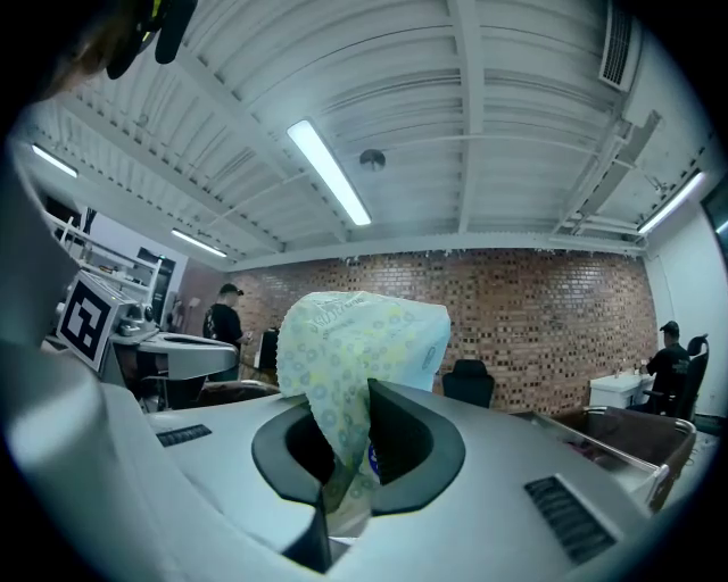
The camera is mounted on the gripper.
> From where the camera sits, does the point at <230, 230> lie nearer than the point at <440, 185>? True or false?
false
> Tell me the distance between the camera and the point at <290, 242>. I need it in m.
4.53 m
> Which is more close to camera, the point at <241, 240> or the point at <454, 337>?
the point at <454, 337>
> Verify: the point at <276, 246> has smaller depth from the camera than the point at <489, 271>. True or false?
false
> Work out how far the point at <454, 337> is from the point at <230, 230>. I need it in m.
5.68 m
